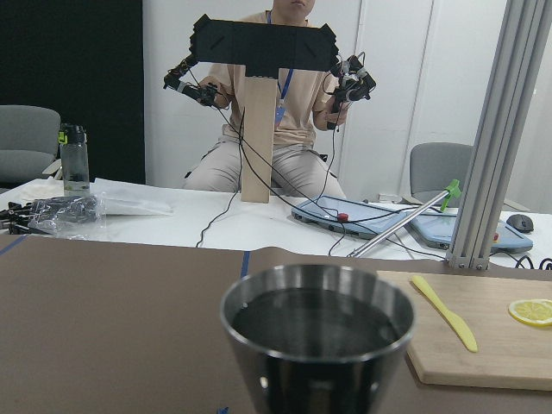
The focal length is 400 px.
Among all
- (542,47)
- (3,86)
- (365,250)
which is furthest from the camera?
(3,86)

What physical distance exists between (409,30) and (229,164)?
5.166ft

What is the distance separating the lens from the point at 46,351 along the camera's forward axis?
0.443 meters

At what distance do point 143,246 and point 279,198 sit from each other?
0.714 meters

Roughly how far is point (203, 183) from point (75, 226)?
574 mm

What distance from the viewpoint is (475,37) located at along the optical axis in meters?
2.428

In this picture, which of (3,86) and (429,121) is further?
(429,121)

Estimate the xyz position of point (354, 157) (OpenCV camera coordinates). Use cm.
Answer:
(51.7, -34.2, 264.4)

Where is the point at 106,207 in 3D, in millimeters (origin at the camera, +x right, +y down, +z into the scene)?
(-456, -5, 1077)

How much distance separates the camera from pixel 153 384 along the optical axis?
410mm

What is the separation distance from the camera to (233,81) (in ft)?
5.926

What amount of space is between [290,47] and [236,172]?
20.83 inches

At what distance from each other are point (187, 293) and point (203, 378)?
0.560ft

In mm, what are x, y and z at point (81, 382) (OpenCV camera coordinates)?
(-198, 176, 405)

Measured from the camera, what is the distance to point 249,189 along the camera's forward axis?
1.303m

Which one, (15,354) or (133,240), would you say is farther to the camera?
(133,240)

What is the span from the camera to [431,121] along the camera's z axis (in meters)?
2.580

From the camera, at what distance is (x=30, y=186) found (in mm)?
1219

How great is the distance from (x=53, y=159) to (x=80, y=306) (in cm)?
195.5

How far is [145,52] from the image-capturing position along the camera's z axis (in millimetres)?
2349

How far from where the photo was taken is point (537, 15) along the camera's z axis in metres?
0.573

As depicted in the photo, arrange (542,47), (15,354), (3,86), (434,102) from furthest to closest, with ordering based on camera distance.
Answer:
(434,102) → (3,86) → (542,47) → (15,354)

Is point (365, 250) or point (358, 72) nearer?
point (365, 250)
